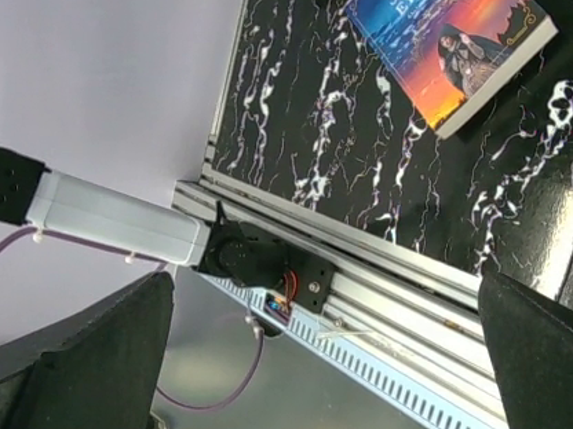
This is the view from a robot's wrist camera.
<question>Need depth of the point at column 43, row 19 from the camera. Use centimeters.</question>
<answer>roughly 76.4 cm</answer>
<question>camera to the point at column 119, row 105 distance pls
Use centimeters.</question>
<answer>roughly 86.5 cm</answer>
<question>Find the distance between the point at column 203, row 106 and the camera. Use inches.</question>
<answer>roughly 37.3 in</answer>
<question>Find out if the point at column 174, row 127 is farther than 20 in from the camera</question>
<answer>yes</answer>
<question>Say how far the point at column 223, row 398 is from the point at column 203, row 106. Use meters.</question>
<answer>roughly 0.484 m</answer>
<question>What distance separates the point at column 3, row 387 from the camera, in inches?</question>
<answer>roughly 3.1 in</answer>
